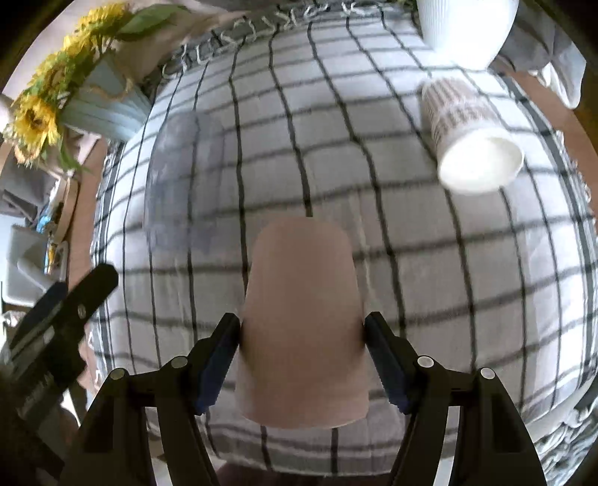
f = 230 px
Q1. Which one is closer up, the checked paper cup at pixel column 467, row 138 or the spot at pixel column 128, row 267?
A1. the checked paper cup at pixel column 467, row 138

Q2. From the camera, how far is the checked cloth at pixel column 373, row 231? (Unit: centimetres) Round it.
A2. approx. 17 centimetres

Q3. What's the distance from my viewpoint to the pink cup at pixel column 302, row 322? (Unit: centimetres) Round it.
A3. approx. 9 centimetres

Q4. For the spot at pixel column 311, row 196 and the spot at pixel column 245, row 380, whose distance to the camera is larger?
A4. the spot at pixel column 311, row 196

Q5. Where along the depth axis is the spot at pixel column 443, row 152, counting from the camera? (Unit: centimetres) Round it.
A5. approx. 12 centimetres

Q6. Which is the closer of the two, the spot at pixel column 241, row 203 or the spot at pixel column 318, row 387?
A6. the spot at pixel column 318, row 387

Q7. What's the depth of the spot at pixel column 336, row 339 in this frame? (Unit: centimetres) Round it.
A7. approx. 9 centimetres

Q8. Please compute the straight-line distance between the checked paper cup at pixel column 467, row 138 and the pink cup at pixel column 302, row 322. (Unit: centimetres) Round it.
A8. approx. 14 centimetres

